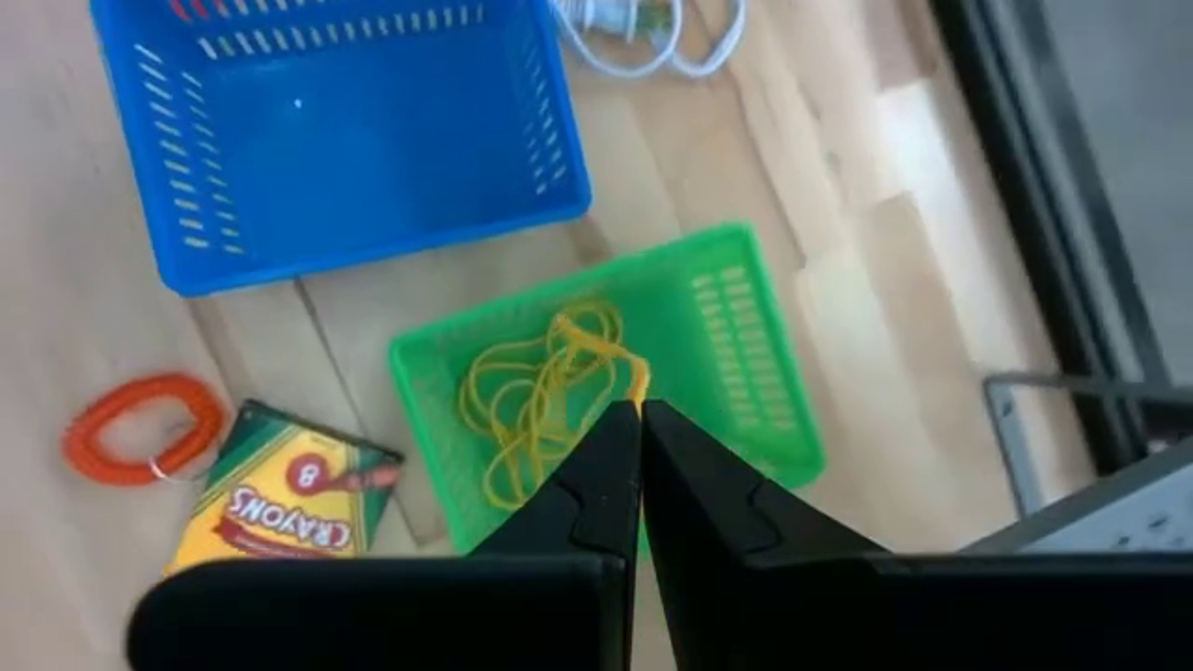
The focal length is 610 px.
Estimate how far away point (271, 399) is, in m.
0.26
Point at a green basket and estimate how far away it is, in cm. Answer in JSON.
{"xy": [690, 291], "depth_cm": 29.9}
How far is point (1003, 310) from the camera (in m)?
0.34
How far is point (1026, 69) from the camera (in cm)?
33.1
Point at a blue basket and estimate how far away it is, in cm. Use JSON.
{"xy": [349, 127], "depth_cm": 26.9}
